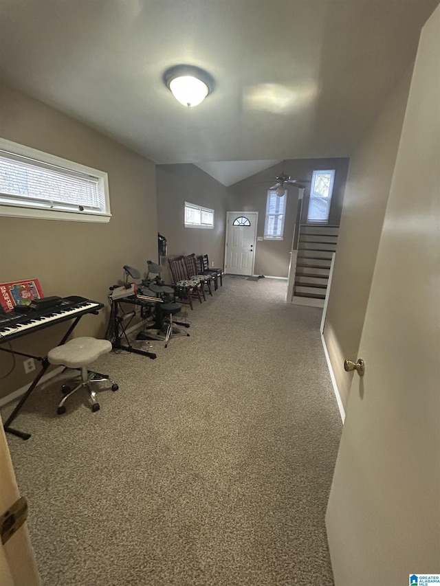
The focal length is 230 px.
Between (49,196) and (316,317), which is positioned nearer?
(49,196)

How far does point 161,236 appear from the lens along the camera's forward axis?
4.04m

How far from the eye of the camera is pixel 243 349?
303cm

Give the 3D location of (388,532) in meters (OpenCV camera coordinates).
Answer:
(0.45, 0.64, 0.62)

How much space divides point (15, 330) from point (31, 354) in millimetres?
767

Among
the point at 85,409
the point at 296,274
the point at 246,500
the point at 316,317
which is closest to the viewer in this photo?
the point at 246,500

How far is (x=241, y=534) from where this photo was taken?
116 centimetres

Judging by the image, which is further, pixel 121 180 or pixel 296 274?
pixel 296 274

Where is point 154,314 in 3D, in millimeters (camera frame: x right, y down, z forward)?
(-1022, 343, 3613)

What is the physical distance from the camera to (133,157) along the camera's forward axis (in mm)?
3068

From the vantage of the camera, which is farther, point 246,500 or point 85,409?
point 85,409

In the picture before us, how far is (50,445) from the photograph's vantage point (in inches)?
62.5

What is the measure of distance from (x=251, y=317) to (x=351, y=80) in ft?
10.7

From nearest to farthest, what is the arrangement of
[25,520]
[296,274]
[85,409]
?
[25,520], [85,409], [296,274]

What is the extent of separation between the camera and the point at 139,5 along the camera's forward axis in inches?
42.6

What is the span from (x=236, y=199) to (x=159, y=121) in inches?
222

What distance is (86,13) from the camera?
114cm

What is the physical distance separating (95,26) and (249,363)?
112 inches

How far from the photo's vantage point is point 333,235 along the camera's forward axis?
5941 mm

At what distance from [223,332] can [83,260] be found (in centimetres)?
206

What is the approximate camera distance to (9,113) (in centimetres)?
176

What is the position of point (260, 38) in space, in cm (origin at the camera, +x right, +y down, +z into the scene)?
(22, -137, 125)

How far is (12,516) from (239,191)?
26.4 feet
